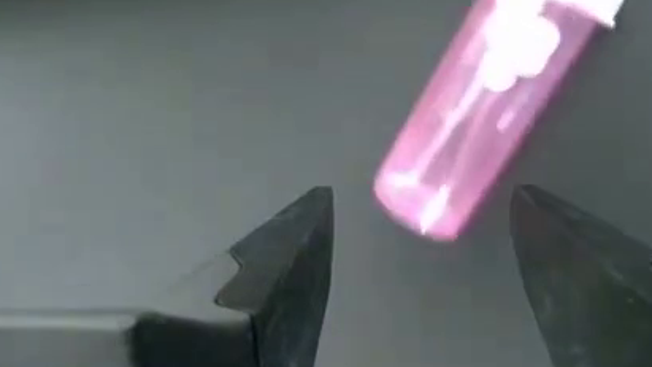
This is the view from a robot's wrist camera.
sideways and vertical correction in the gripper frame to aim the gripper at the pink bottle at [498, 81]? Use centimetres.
Move the gripper 1.7 cm right and 2.3 cm up.

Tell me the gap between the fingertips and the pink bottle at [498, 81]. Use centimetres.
Close to 3.2 cm.

